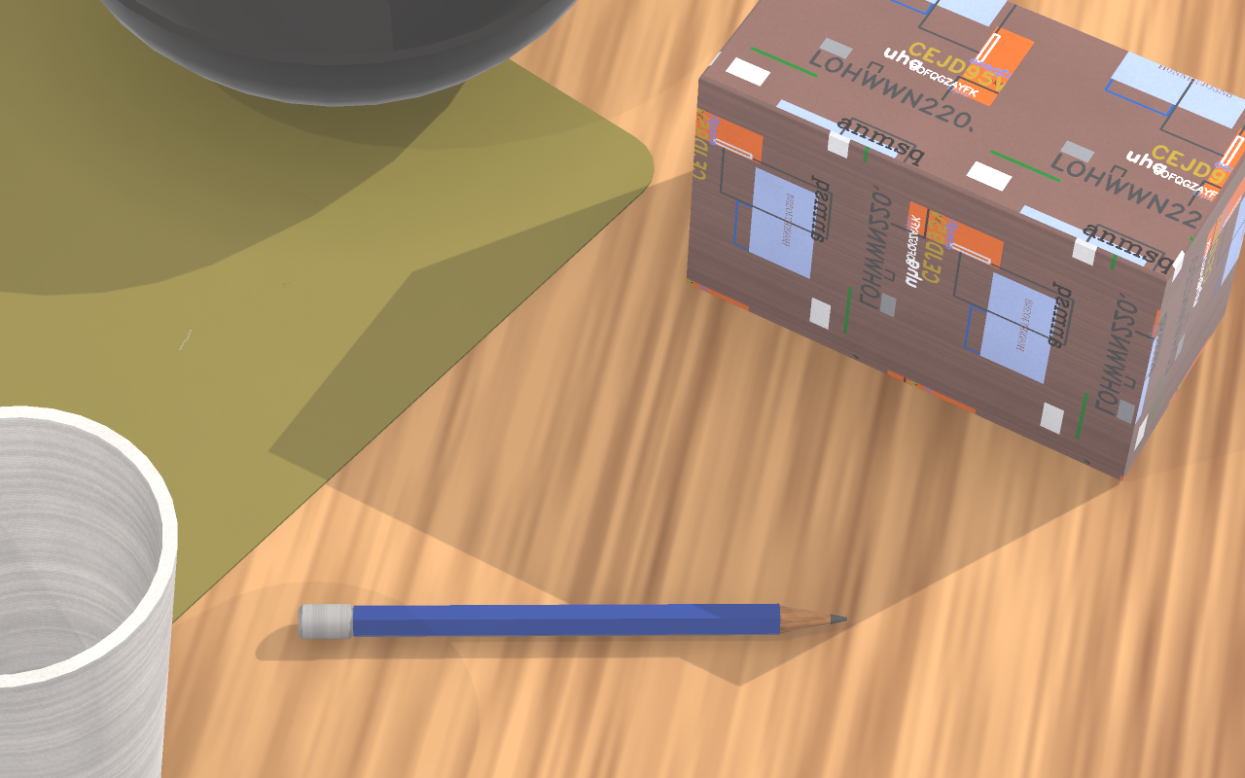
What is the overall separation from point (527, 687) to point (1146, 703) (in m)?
0.141

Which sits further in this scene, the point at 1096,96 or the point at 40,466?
the point at 1096,96

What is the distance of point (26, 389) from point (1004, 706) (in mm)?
246

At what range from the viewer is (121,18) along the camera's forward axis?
2.949 feet

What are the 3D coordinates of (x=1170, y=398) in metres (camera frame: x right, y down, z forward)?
(0.132, 0.002, 0.879)

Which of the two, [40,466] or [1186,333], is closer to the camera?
[40,466]

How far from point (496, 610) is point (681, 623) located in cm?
4.2

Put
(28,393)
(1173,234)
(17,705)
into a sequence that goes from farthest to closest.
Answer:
(28,393) > (1173,234) > (17,705)

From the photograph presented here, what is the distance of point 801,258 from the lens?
2.855 ft

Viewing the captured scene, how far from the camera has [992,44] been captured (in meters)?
0.851

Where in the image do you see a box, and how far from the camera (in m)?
(973, 207), 0.825 m

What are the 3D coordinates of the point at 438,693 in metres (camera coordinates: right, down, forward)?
(-0.042, 0.069, 0.825)

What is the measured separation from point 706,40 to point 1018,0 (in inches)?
3.33

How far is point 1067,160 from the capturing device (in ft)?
2.720

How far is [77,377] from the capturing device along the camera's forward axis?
878 mm

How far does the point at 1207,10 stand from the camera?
37.99 inches

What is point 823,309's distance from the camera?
2.887ft

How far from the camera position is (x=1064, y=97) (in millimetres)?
841
